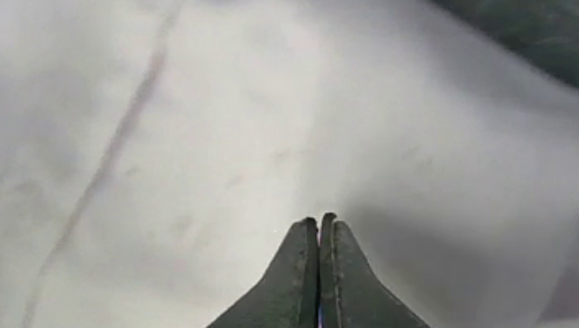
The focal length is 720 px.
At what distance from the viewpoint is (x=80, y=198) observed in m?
0.20

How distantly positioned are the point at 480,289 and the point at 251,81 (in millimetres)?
75

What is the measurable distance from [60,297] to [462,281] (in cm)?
11.4

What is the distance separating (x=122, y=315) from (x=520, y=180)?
111 mm

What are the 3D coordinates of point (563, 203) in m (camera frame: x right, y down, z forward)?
(0.057, 0.008, 0.145)

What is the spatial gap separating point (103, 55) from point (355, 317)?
13.3cm

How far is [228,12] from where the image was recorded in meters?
0.18

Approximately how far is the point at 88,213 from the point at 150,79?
4.1cm

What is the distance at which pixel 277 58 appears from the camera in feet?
0.58

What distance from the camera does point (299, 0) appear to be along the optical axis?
0.568 feet

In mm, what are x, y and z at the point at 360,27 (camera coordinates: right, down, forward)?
(17, -32, 166)

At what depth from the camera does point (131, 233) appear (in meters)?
0.20

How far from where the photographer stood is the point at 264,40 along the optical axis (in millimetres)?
177

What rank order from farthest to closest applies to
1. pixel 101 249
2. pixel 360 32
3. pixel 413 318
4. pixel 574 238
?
pixel 101 249 > pixel 360 32 > pixel 574 238 > pixel 413 318

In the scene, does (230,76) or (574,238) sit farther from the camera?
(230,76)

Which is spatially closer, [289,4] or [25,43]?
[289,4]

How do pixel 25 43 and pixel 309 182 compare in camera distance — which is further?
pixel 25 43

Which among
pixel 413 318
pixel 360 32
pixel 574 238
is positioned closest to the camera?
pixel 413 318

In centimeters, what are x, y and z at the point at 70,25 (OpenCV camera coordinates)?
(-6.1, -3.9, 20.4)

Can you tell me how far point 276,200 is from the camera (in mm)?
180

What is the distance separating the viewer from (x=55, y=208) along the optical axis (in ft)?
0.67

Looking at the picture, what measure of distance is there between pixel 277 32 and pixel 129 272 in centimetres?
7.7

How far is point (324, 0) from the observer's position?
171mm
